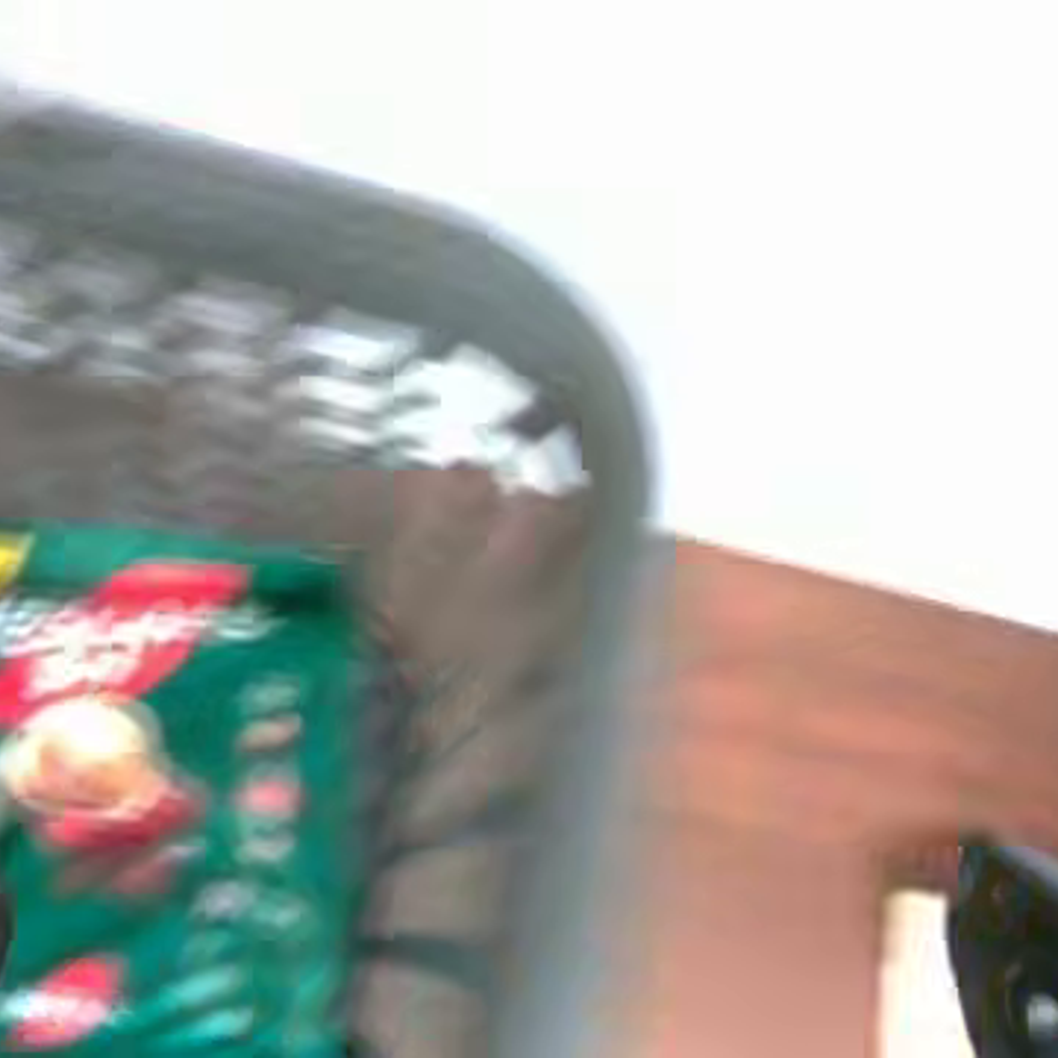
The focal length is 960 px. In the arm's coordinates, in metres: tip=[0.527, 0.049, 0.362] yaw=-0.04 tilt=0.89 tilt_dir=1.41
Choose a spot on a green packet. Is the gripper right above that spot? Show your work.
Green packet: at (92, 777)
Spot straight below the gripper: (361, 955)
Offset right in the image ≈ -0.113 m
Offset up in the image ≈ 0.064 m
Image right, in the arm's axes = (cos(yaw), sin(yaw)) = (cos(-0.04), sin(-0.04)) = (0.999, -0.040)
Image up, in the arm's axes = (-sin(yaw), cos(yaw)) = (0.040, 0.999)
Move = offset right × image right + offset up × image up = -0.113 × (0.999, -0.040) + 0.064 × (0.040, 0.999) = (-0.110, 0.068) m
Target = tip + move = (0.527, 0.049) + (-0.110, 0.068) = (0.417, 0.117) m
Distance to move = √((-0.110)² + 0.068²) = 0.129 m
Lined up (within 0.02 m)? 0.129 ≥ 0.02, so no
